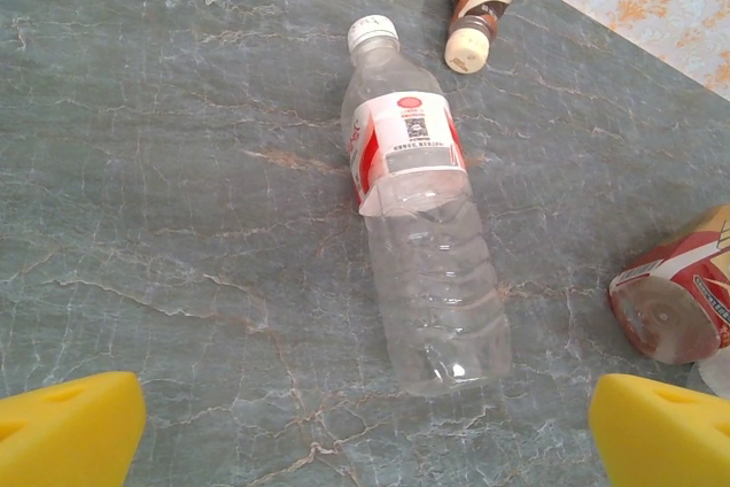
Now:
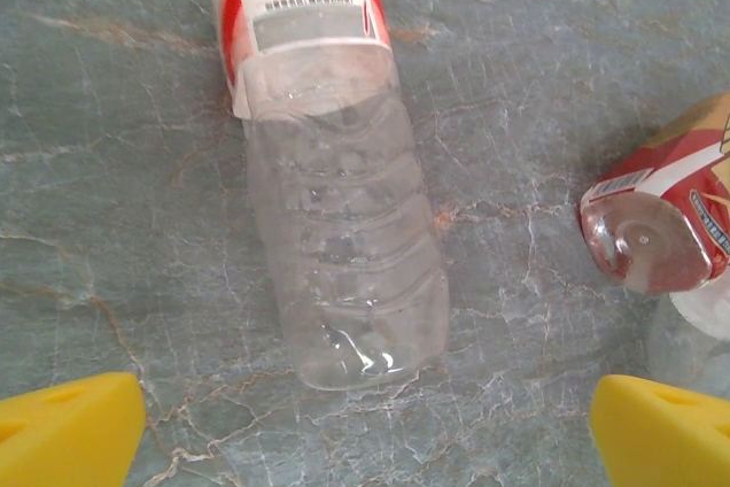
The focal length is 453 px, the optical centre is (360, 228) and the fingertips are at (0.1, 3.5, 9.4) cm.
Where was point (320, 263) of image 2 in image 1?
[424, 303]
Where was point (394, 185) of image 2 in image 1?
[471, 256]
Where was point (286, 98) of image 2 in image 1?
[405, 201]
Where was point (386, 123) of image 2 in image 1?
[465, 217]
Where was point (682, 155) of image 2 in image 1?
[686, 250]
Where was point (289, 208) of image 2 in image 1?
[407, 268]
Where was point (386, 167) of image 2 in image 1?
[466, 244]
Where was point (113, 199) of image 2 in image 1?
[281, 263]
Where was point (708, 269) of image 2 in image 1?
[718, 339]
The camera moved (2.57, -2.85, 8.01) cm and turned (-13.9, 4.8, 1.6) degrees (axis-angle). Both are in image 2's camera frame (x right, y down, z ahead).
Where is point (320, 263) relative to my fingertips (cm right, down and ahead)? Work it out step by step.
Match in image 1: (424, 303)
Lens distortion: small
With the camera's turn undone = (424, 303) rotated by (13.9, -4.8, -1.6) degrees = (386, 191)
Parallax in y = 191 - 263 = -72 px
Pixels from centre = 191 - 228 = -37 px
Depth = (focal length × move down - pixels from centre × move ahead) / parallax = (453 × (-2.85) - (-37) × 8.01) / (-72) = (-1291.05 - (-296.37)) / (-72) = -994.68 / (-72) = 13.8 cm
Right of the camera = (x - centre x) × depth / focal length = (320 - 360) × 13.8 / 453 = -1.2 cm
Down from the camera = (y - centre y) × depth / focal length = (263 - 228) × 13.8 / 453 = 1.1 cm
Offset = (right, down, depth) - fingertips = (-1.2, 1.1, 13.8) - (0.1, 3.5, 9.4) = (-1.3, -2.4, 4.4) cm
Between the fingers? no
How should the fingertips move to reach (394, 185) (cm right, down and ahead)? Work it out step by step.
Match in image 1: (471, 256)
Lens distortion: small
With the camera's turn undone = (471, 256) rotated by (13.9, -4.8, -1.6) degrees = (432, 143)
Parallax in y = 143 - 185 = -42 px
Pixels from centre = 143 - 228 = -85 px
Depth = (focal length × move down - pixels from centre × move ahead) / parallax = (453 × (-2.85) - (-85) × 8.01) / (-42) = (-1291.05 - (-680.85)) / (-42) = -610.2 / (-42) = 14.5 cm
Right of the camera = (x - centre x) × depth / focal length = (394 - 360) × 14.5 / 453 = 1.1 cm
Down from the camera = (y - centre y) × depth / focal length = (185 - 228) × 14.5 / 453 = -1.4 cm
Offset = (right, down, depth) - fingertips = (1.1, -1.4, 14.5) - (0.1, 3.5, 9.4) = (1.0, -4.9, 5.1) cm
Between the fingers? no
